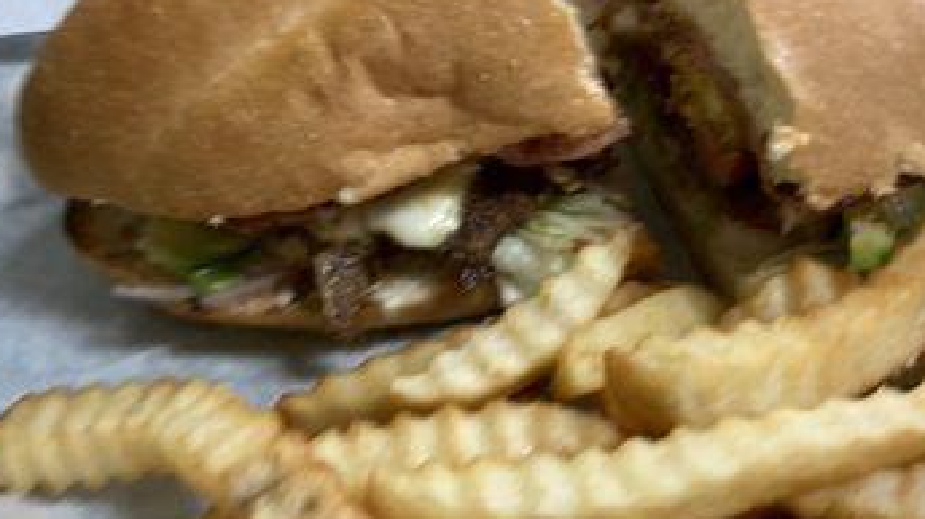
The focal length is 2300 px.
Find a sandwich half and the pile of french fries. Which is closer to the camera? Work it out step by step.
Sandwich half: at (332, 98), depth ≈ 43.3 cm
Pile of french fries: at (730, 455), depth ≈ 37.0 cm
Depths: 37.0 < 43.3
Closer to the camera: pile of french fries
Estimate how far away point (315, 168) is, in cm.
43.3
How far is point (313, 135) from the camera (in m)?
0.432
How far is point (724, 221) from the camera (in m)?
0.459
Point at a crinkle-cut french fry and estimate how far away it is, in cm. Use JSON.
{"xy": [678, 474], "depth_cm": 36.9}
